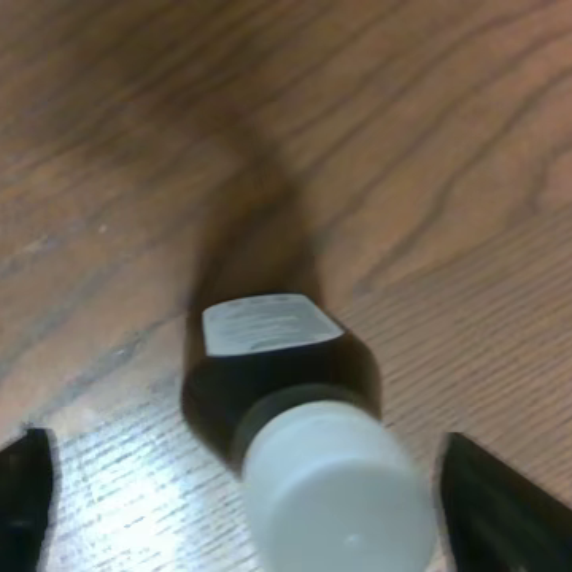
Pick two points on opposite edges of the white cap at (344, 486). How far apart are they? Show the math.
Real size ≈ 2.9 cm
Endpoints: (245, 486), (426, 486)
Size in the image = 426 - 245 = 181 px
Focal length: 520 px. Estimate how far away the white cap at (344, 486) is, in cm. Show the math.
Distance = focal length × real size / size in the image = 520 × 2.9 / 181 = 8.3 cm
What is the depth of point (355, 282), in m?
0.187
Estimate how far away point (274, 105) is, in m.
0.173
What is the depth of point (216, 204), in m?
0.177
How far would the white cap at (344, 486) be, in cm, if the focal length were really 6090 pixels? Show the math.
Distance = focal length × real size / size in the image = 6090 × 2.9 / 181 = 97.6 cm
